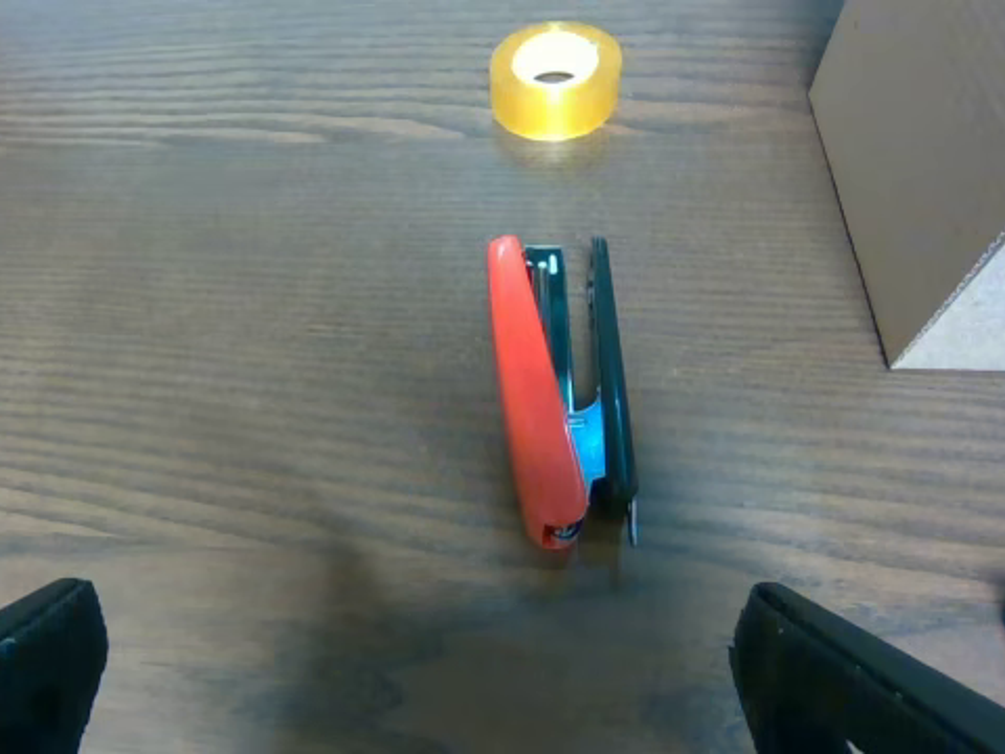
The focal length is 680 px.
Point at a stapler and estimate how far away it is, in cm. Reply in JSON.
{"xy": [572, 463], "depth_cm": 17.7}
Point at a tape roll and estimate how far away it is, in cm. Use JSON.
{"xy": [560, 59], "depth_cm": 27.6}
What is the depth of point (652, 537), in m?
0.19
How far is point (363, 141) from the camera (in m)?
0.29
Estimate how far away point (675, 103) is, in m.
0.28
